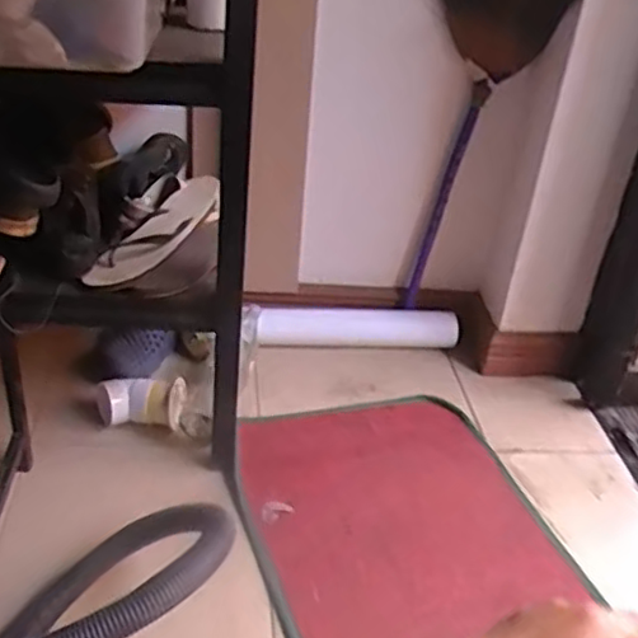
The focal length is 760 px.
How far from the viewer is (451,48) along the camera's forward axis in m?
1.443

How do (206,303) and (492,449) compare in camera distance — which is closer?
(206,303)

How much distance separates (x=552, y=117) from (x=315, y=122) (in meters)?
0.448

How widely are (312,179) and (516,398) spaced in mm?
599

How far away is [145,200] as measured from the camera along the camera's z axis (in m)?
1.280

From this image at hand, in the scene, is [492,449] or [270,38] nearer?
[270,38]

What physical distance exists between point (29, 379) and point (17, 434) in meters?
0.293

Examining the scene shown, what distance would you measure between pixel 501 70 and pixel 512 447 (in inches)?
26.63

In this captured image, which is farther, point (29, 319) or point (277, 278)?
point (277, 278)

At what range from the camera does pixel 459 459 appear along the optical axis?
1.359 metres

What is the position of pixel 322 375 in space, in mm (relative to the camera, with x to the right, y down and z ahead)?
(3, 116, 1599)

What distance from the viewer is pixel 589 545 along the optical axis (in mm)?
1250

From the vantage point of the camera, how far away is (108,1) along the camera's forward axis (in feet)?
2.576

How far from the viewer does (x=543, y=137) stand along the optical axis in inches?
54.17

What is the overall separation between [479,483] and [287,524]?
33.4 cm

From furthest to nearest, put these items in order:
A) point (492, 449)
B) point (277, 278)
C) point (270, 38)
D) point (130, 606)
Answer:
point (277, 278) → point (492, 449) → point (270, 38) → point (130, 606)

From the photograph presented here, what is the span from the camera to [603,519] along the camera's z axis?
4.206 feet

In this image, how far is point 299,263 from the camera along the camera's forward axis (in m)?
1.587

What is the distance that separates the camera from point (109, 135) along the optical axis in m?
1.412

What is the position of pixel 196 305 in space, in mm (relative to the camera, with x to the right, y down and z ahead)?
(-183, -20, 1118)

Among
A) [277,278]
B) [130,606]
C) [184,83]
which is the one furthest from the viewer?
[277,278]

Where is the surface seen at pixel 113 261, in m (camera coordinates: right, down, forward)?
(-0.312, -0.088, 1.128)

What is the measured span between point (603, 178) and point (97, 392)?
3.197 feet
